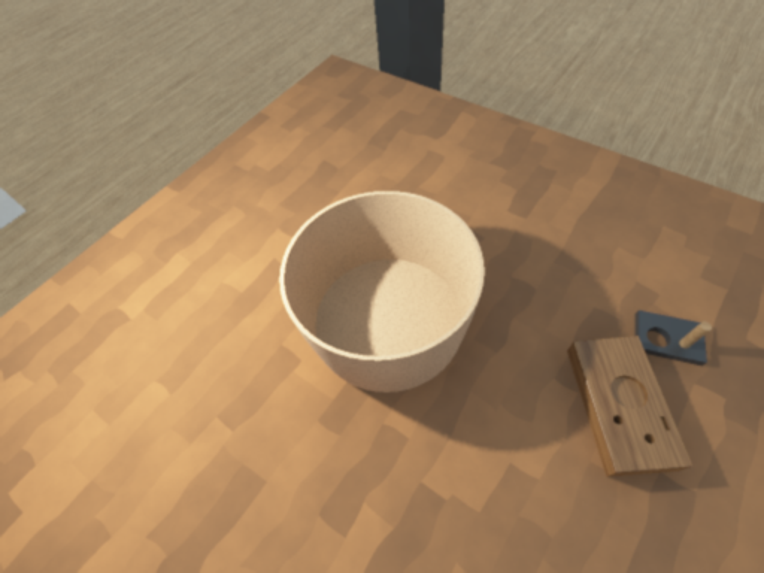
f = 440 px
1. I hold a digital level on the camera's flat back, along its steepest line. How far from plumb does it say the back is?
approx. 57 deg
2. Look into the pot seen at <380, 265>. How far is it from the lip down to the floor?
approx. 12 cm
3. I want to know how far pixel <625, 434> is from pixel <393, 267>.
approx. 34 cm
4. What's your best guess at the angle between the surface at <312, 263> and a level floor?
approx. 85 deg
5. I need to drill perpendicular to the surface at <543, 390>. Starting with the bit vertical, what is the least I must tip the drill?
approx. 0 deg
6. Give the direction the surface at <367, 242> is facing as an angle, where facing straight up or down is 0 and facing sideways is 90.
approx. 84 deg
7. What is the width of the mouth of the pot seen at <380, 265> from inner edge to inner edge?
approx. 21 cm
